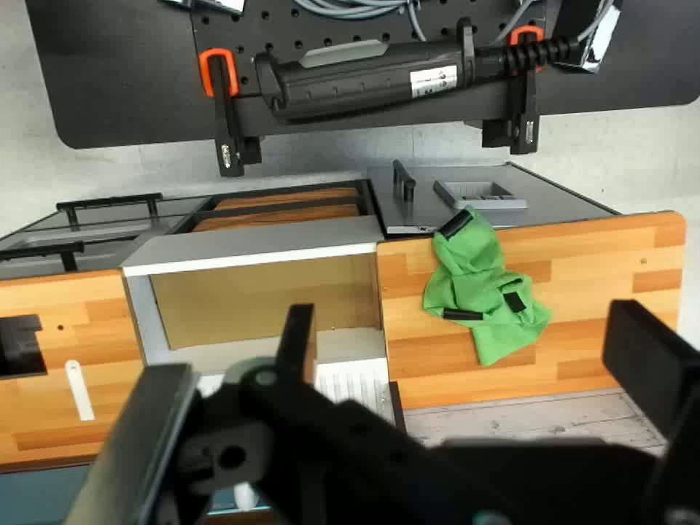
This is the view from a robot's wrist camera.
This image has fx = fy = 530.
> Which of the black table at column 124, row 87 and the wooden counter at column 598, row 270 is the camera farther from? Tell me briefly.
Farther: the wooden counter
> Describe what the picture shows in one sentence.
A gripper's dark fingers are in the foreground above a toy-sized kitchen with wood-patterned counters and a crumpled green cloth, while a black handheld device is clamped to a dark table at the top.
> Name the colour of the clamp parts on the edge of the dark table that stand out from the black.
Bright orange
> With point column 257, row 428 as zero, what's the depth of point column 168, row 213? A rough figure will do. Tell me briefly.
It's 927 mm farther away.
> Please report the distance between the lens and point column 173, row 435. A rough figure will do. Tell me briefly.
I'd say 96 mm.
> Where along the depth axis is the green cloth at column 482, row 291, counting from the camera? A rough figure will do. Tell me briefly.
It's 630 mm away.
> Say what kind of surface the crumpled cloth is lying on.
It is lying on a wood-patterned countertop.
